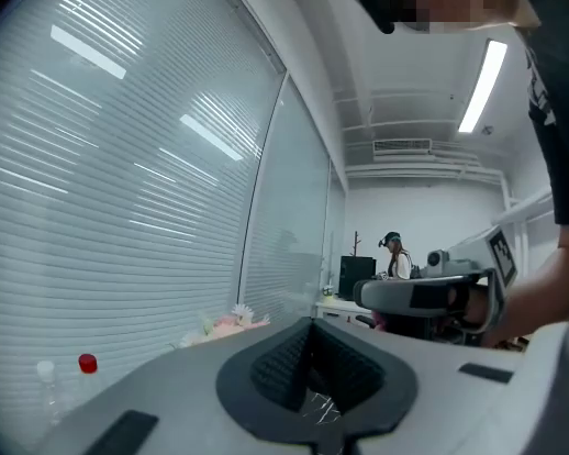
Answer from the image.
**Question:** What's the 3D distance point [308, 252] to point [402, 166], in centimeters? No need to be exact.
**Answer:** 225 cm

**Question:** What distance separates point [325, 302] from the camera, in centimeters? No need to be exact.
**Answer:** 152 cm

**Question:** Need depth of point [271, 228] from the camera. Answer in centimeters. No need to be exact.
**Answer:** 90 cm

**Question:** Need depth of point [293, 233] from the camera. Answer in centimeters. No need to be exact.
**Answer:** 112 cm

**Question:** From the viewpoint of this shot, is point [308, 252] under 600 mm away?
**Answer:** no

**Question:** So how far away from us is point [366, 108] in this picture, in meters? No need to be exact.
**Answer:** 1.96 m

